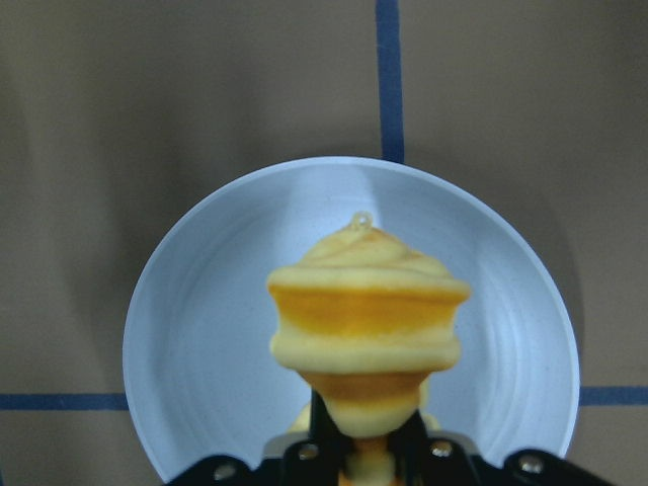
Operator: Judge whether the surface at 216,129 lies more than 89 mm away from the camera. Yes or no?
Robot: Yes.
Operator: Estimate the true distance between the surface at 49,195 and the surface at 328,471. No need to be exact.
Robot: 205 mm.
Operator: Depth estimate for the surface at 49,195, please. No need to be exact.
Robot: 236 mm.
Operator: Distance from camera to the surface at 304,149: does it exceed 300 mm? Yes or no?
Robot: No.
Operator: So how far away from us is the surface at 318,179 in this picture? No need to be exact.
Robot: 200 mm.
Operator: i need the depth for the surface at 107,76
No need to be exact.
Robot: 221 mm.
